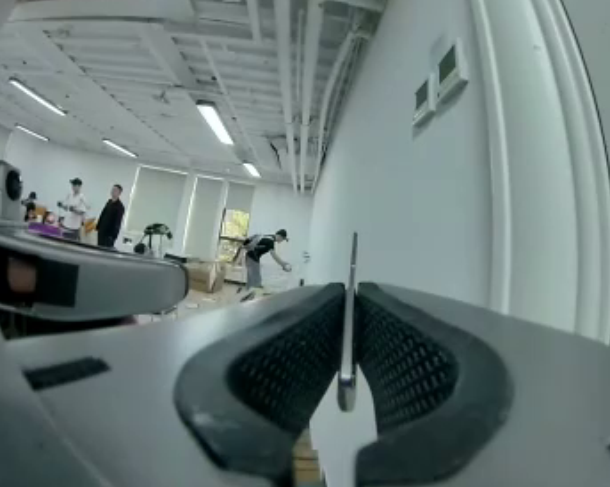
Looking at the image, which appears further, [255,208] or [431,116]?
[255,208]

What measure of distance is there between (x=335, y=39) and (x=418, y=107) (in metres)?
1.331

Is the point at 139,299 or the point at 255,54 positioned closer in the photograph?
the point at 139,299

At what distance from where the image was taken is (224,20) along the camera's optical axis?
4.099 ft

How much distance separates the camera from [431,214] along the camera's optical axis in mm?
428

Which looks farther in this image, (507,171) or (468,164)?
(468,164)

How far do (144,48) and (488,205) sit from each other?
2720 millimetres

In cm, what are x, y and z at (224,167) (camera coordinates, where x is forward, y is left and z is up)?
(387.0, 120.6, 106.1)

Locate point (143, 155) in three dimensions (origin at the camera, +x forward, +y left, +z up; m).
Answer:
(3.823, 2.548, 1.199)

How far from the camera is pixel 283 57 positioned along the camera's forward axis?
4.426 feet

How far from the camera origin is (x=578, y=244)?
0.149m

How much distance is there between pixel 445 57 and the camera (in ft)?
1.103

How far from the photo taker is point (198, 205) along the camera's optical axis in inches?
160.15

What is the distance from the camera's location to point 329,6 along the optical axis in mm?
950

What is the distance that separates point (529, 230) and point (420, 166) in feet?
1.051

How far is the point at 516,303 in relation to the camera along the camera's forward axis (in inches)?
8.01

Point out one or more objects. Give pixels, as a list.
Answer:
- thin silvery metal key [351, 317]

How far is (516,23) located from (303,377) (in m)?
0.356
